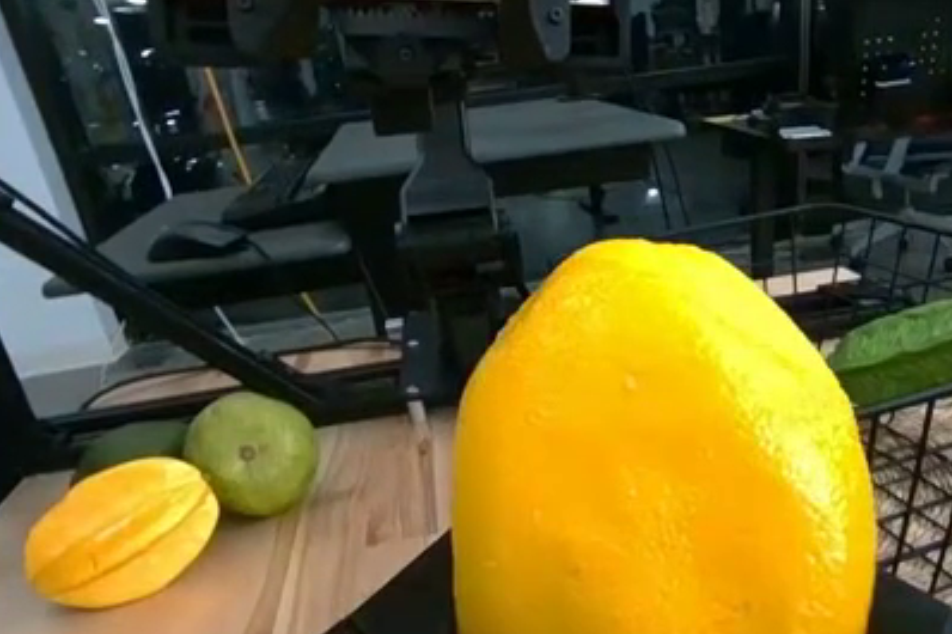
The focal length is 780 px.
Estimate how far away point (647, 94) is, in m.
3.355
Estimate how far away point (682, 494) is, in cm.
7.2
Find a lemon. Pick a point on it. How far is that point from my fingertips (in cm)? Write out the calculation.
Where the fingertips would meet: at (633, 549), depth ≈ 10.9 cm
Lemon: at (663, 489), depth ≈ 7.2 cm
Ahead = object depth - fingertip depth = 7.2 - 10.9 = -3.7 cm
Right of the fingertips ≈ -0.1 cm
Down from the fingertips ≈ -1.2 cm
Straight-line distance = √(ahead² + right² + down²) = √((-3.7)² + (-0.1)² + (-1.2)²) = 3.9 cm
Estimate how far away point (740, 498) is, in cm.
7.1
